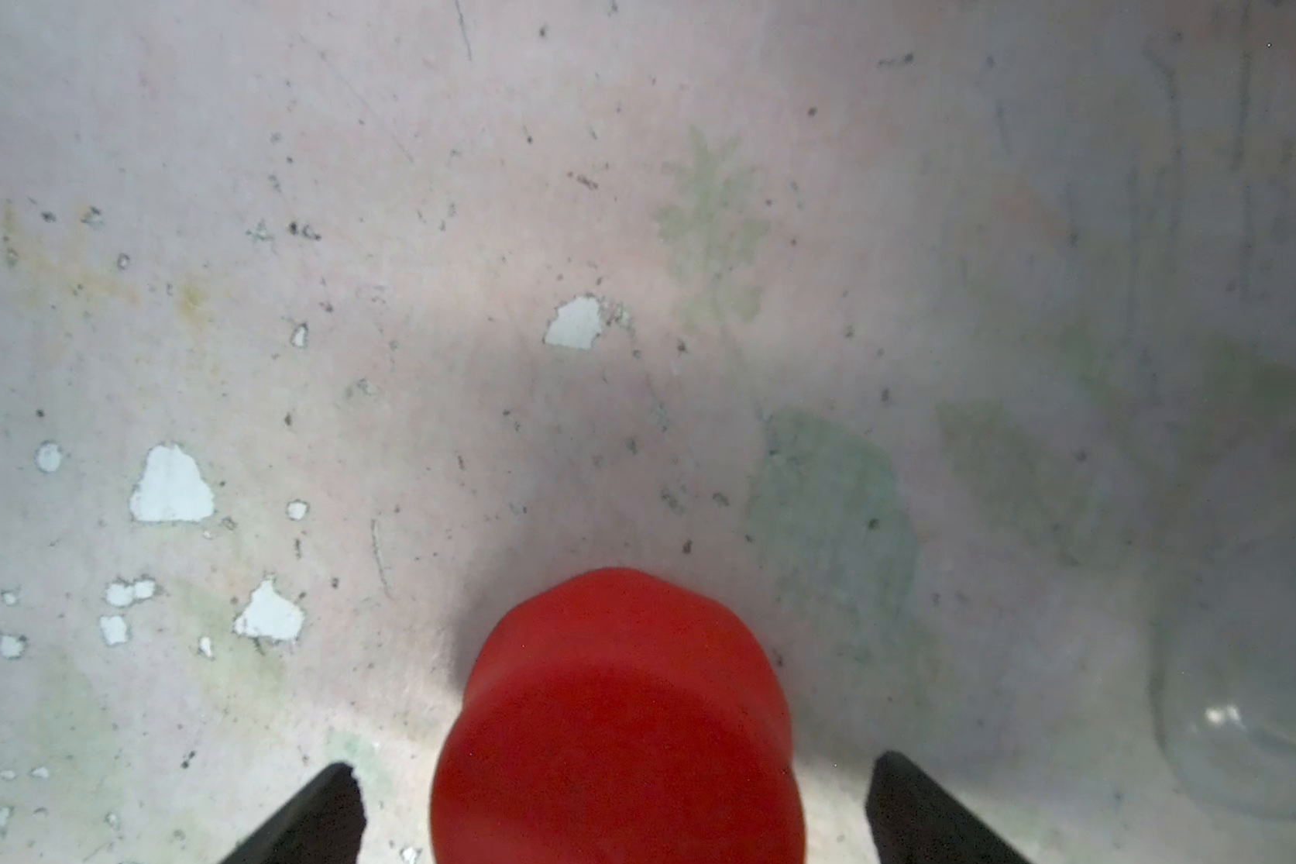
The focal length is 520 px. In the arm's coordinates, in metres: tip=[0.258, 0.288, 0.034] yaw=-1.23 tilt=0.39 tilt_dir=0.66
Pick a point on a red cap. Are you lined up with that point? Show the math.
Red cap: pixel (617, 765)
Where the gripper would land: (605, 780)
Gap right in the image ≈ 0.003 m
Gap up in the image ≈ 0.013 m
Image right, in the arm's axes = (cos(yaw), sin(yaw)) = (cos(-1.23), sin(-1.23)) = (0.334, -0.942)
Image up, in the arm's axes = (-sin(yaw), cos(yaw)) = (0.942, 0.334)
Move = gap right · image right + gap up · image up = 0.003 · (0.334, -0.942) + 0.013 · (0.942, 0.334) = (0.013, 0.002) m
Target = tip + move = (0.258, 0.288) + (0.013, 0.002) = (0.271, 0.290) m
Distance to move = √(0.013² + 0.002²) = 0.013 m
Lined up (within 0.02 m)? 0.013 < 0.02, so yes
